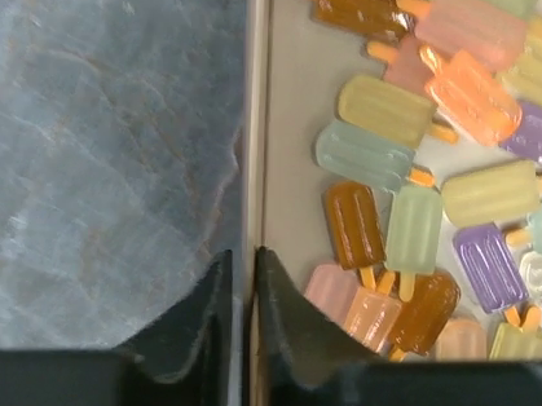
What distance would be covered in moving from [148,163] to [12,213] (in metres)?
0.052

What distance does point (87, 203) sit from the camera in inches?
6.57

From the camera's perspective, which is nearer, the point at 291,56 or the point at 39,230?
the point at 291,56

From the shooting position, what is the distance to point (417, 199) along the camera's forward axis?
0.148 meters

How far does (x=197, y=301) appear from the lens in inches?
4.10

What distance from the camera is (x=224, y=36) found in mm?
151

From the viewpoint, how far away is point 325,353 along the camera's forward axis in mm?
79

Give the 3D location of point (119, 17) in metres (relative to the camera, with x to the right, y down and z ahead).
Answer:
(-0.046, -0.057, 0.152)

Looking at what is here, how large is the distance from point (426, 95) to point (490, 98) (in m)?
0.017

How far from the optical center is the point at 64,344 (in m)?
0.181

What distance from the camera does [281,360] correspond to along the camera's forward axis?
7.7 cm

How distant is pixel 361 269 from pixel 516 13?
8.2cm

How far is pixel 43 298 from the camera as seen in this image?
17.6cm

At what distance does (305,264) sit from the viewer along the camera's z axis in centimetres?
15.6

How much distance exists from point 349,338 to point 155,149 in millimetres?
98

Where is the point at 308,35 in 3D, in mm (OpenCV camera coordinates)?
(10, -47, 143)

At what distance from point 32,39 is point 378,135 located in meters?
0.110

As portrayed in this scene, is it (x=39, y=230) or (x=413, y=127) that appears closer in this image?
(x=413, y=127)

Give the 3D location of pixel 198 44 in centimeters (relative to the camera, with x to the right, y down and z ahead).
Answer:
(-2.2, -4.8, 15.2)

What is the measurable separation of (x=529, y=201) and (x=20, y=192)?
0.159 meters
